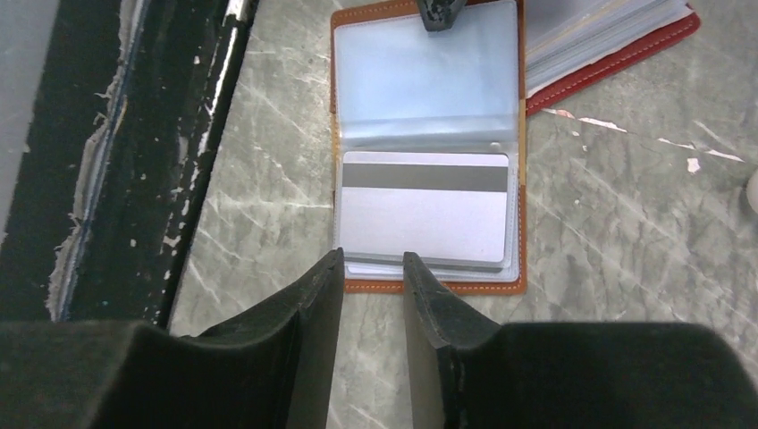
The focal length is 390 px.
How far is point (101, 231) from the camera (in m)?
0.24
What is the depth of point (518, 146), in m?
0.20
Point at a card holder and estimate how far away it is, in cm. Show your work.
Location: (430, 105)
Endpoints: (334, 147), (525, 146)
Size in pixels = √((525 - 334)² + (147 - 146)²) = 191 px
Actual size ≈ 10.3 cm
Distance from the camera = focal length × actual size / size in pixels = 390 × 10.3 / 191 = 21.0 cm
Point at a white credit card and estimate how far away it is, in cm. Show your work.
Location: (422, 201)
Endpoints: (337, 206), (506, 210)
Size in pixels = √((506 - 337)² + (210 - 206)²) = 169 px
Actual size ≈ 8.9 cm
Distance from the camera = focal length × actual size / size in pixels = 390 × 8.9 / 169 = 20.5 cm
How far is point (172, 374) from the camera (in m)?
0.04
